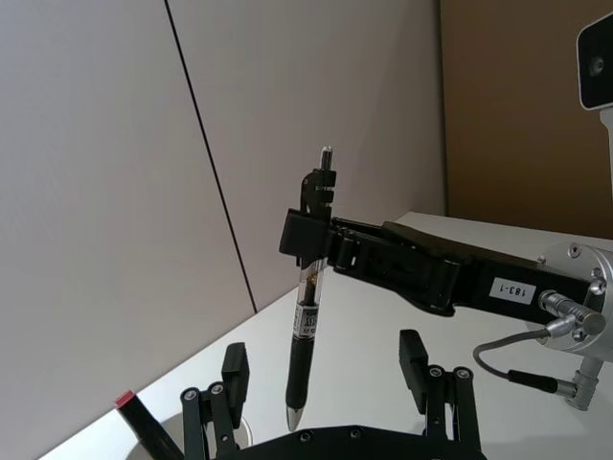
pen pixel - (305, 348)
